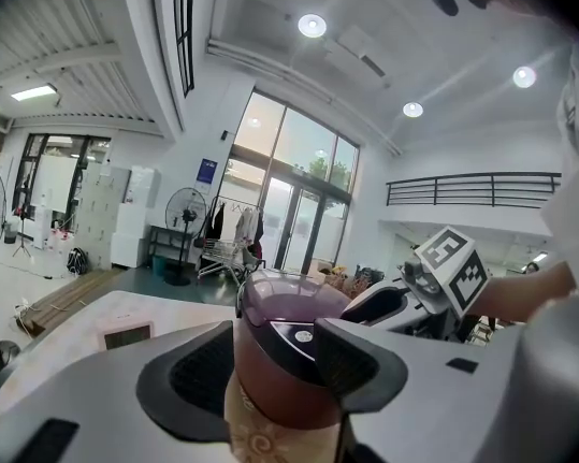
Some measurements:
Q: Point <138, 255> is how far from the camera? Round it.
A: Close to 196 cm.
Q: Is the distance from the camera to point <126, 242> greater than the distance to point <256, 246>?
A: no
Q: Need depth of point <318, 235> from the camera. Round it.
A: Roughly 436 cm from the viewpoint.
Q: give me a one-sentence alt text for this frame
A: Wide-angle gripper view of a tabletop in a tall white room, with a standing fan and a clothes rack near big windows.
Q: Measure how much further back the spot near <283, 333> is relative to point <397, 315>. Round it.
A: by 3 cm
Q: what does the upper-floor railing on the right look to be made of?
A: black-painted metal
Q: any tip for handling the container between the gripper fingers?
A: keep it upright, grip the sides gently
